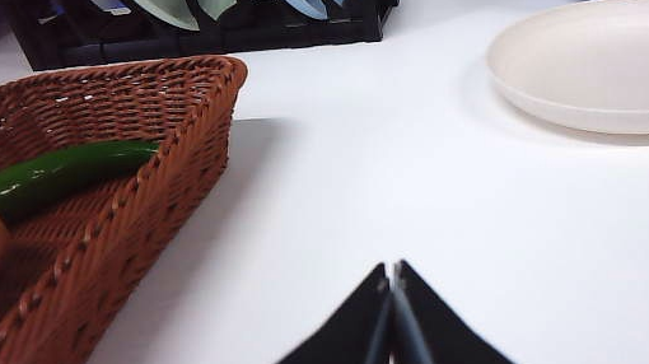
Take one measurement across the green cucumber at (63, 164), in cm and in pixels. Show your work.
True size ≈ 2.9 cm
Opposite edges: (58, 149), (75, 193)
Apparent size = √((75 − 58)² + (193 − 149)²) = 47 px
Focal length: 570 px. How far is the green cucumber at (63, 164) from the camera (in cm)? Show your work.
Distance from the camera = focal length × true size ÷ apparent size = 570 × 2.9 ÷ 47 = 35.2 cm
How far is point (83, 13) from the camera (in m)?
0.659
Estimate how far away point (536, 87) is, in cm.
42.5
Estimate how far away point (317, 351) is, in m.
0.088
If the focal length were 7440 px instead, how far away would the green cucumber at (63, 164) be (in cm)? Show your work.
Distance from the camera = focal length × true size ÷ apparent size = 7440 × 2.9 ÷ 47 = 459.1 cm
